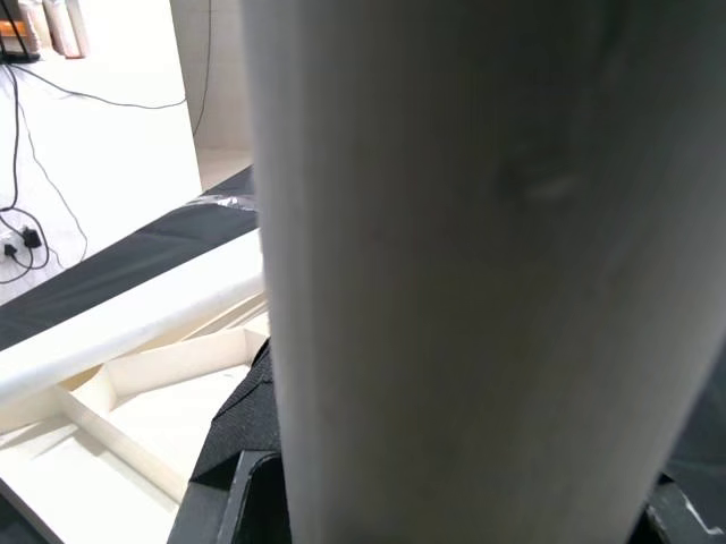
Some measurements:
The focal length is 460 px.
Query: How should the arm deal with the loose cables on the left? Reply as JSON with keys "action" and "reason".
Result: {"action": "keep clear of them", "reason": "they could snag or get pulled"}
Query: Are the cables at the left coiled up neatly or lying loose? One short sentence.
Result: They're lying loose.
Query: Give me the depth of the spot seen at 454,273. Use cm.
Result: I'd say 4.6 centimetres.
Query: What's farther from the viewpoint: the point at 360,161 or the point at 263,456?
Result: The more distant is the point at 263,456.
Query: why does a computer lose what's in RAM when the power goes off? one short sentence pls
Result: Ordinary RAM is volatile, so it needs power to hold its data.
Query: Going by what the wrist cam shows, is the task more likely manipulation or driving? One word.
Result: Manipulation
